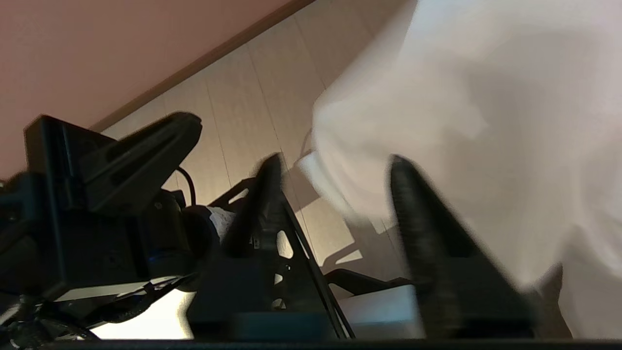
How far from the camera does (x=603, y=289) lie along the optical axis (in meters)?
0.217
